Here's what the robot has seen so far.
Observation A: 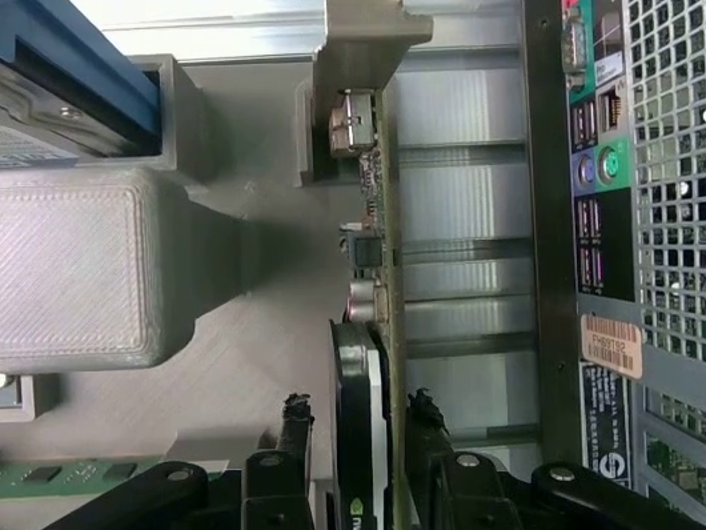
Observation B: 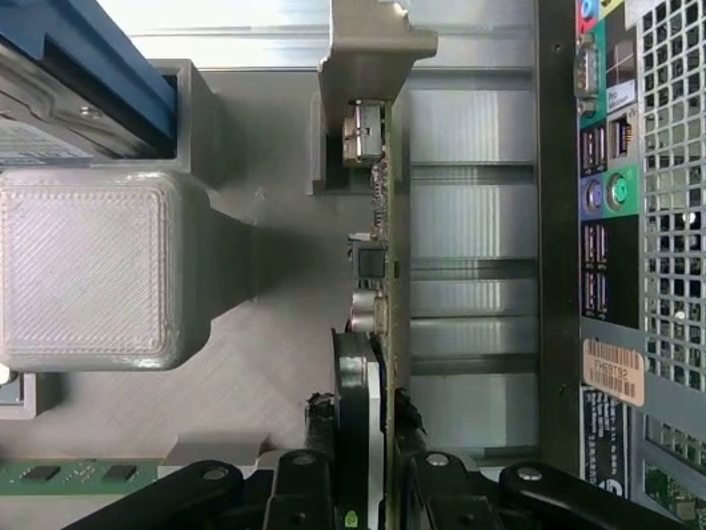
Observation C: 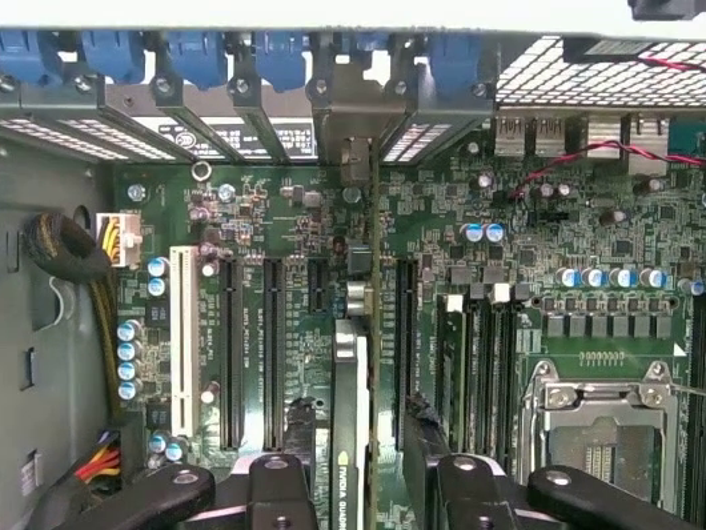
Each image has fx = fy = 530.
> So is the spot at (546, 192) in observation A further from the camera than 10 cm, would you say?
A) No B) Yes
B
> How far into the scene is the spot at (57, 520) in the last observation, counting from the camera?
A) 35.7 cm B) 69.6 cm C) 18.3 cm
C
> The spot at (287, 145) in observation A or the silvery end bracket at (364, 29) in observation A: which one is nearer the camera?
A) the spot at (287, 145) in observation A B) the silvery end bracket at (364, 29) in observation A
B
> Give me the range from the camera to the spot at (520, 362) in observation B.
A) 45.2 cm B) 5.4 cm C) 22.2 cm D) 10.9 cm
C
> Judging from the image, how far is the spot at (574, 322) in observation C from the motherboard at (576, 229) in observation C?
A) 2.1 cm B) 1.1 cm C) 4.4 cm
C
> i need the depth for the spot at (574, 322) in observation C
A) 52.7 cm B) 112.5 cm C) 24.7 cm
C
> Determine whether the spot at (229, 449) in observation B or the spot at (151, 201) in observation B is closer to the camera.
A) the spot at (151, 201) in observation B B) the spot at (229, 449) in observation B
A
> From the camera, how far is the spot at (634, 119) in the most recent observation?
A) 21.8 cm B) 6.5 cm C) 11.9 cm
A
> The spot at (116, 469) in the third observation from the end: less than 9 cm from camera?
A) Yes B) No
B
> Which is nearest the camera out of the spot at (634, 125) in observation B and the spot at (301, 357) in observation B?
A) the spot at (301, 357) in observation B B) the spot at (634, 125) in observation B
B
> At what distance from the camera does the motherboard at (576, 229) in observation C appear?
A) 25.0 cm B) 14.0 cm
A
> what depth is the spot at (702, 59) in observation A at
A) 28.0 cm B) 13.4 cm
B
